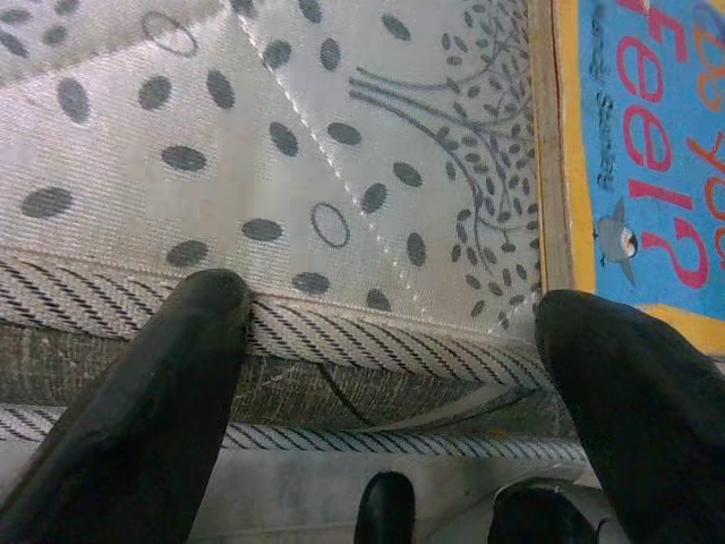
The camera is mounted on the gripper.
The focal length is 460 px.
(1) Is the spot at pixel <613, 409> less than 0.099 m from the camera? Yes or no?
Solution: Yes
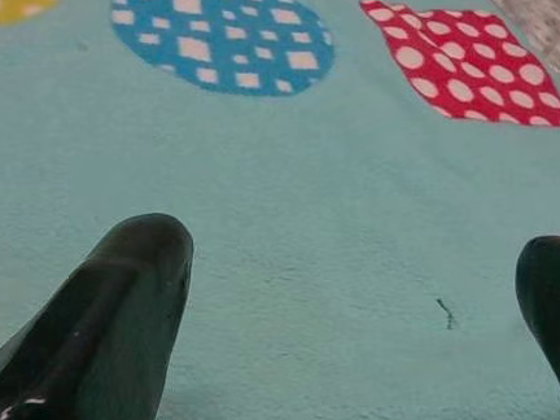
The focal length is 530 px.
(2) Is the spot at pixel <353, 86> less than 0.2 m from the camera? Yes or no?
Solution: No
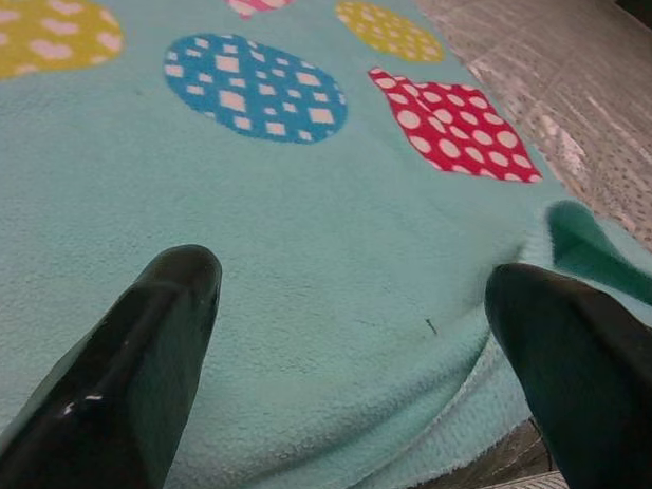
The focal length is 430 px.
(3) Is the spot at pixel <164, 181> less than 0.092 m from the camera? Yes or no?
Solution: No
